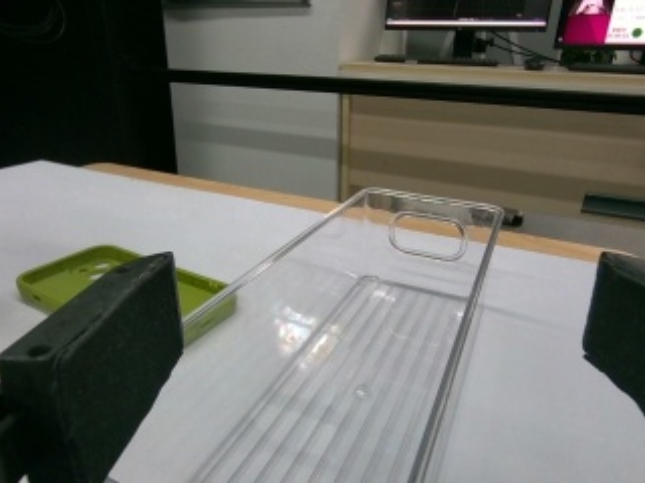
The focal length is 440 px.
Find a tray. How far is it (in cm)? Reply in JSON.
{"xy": [331, 363], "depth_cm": 25.0}
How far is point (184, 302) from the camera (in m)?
0.304
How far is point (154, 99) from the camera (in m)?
1.570
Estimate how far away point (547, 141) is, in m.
1.306
